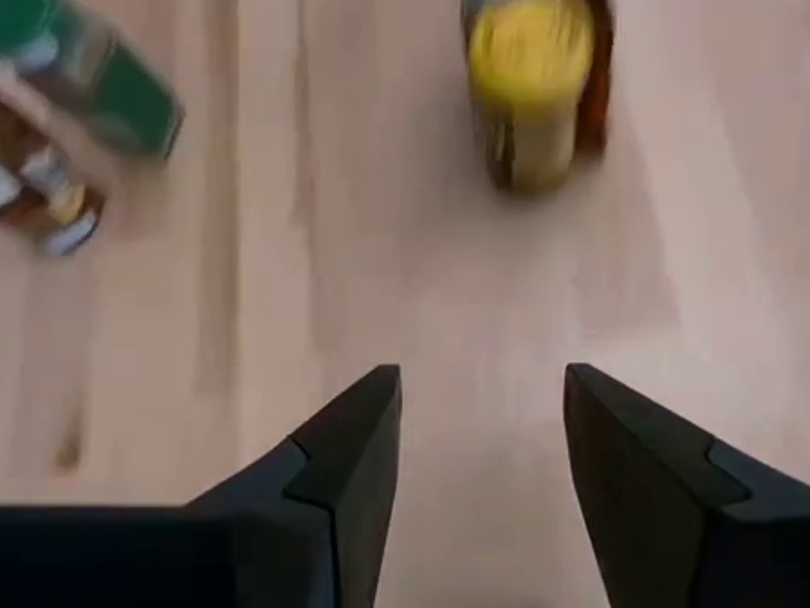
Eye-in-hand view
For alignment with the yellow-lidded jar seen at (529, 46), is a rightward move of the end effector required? yes
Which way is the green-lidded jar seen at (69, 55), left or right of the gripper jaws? left
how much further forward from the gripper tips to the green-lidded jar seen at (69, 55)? 21.2 cm
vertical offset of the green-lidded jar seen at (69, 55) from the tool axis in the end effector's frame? 6.2 cm up
